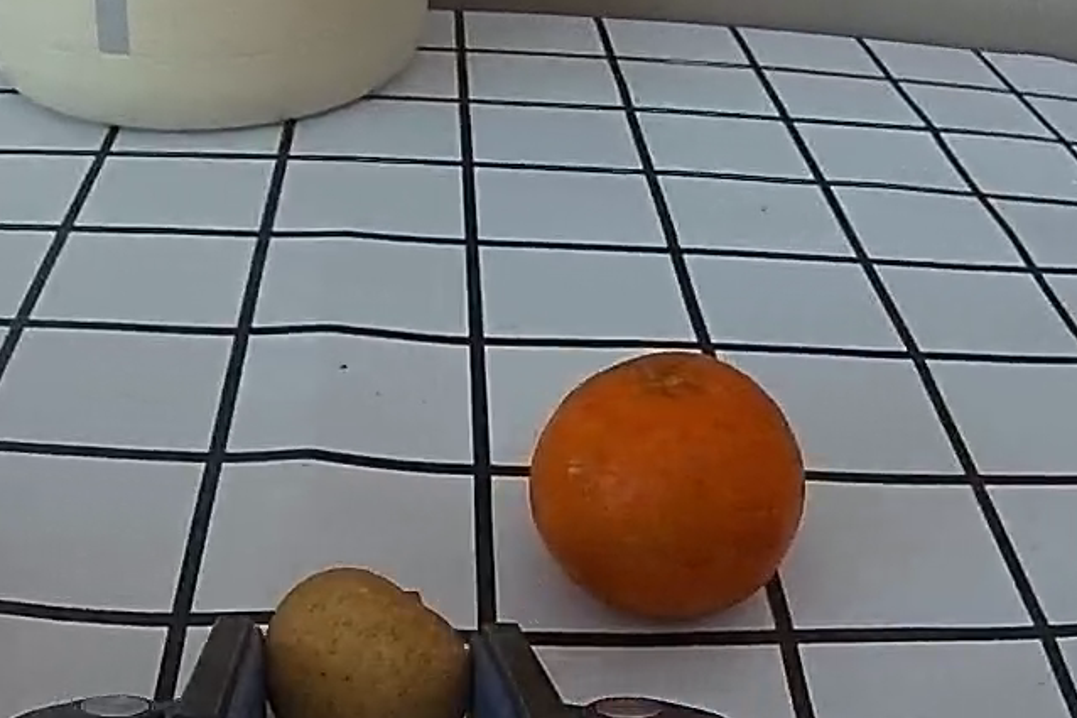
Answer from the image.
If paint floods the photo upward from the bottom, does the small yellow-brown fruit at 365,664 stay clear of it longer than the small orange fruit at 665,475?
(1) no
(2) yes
(1) no
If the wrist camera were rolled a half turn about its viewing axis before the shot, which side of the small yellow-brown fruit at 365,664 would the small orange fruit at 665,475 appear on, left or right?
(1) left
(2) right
(1) left
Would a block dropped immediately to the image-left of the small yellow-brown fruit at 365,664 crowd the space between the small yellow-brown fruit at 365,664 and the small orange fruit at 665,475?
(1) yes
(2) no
(2) no
